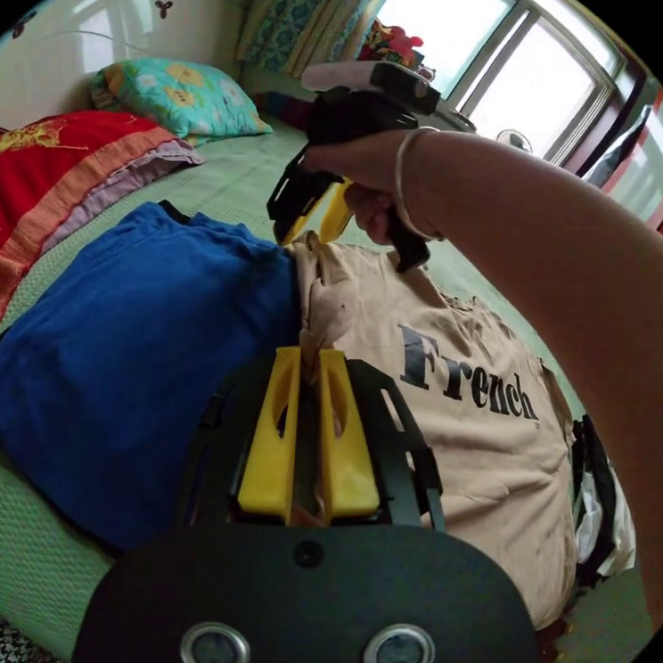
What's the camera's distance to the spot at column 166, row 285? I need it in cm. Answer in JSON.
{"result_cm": 18.6}
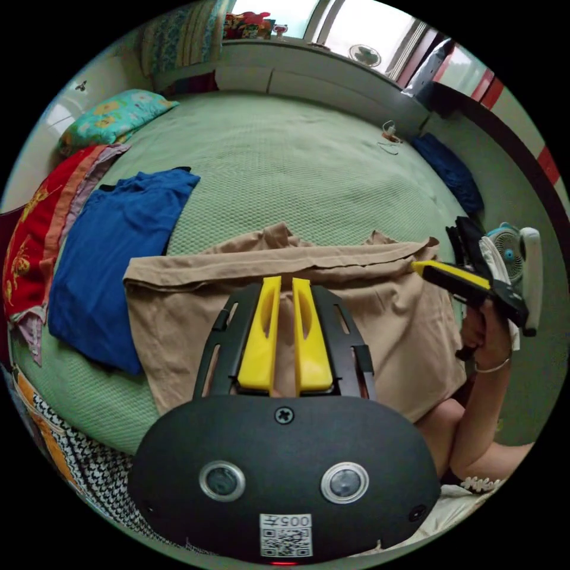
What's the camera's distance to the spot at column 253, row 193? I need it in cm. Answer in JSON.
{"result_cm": 24.2}
